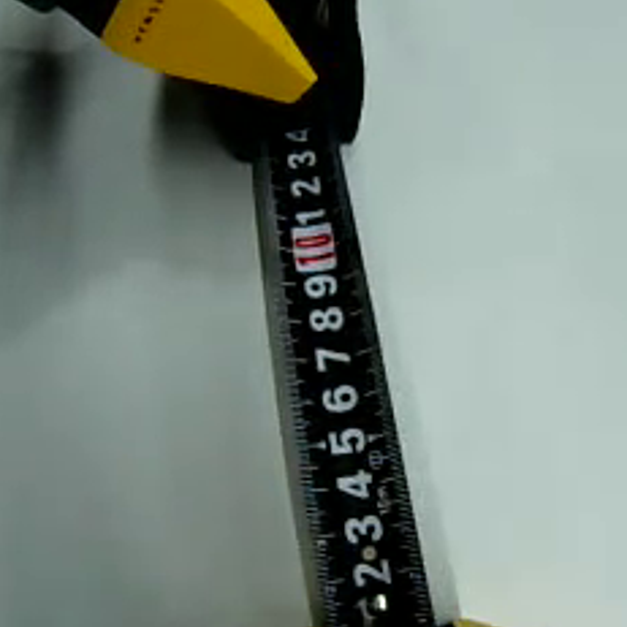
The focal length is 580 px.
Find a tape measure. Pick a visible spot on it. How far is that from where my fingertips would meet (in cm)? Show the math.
Where the fingertips would meet: pixel (407, 603), depth ≈ 12.5 cm
Tape measure: pixel (343, 449), depth ≈ 11.8 cm
Ahead = object depth - fingertip depth = 11.8 - 12.5 = -0.7 cm
Right of the fingertips ≈ -1.4 cm
Down from the fingertips ≈ -3.9 cm
Total distance = √(ahead² + right² + down²) = √((-0.7)² + (-1.4)² + (-3.9)²) = 4.2 cm
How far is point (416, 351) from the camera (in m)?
0.15
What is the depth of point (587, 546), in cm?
13.3
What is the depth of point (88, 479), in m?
0.14
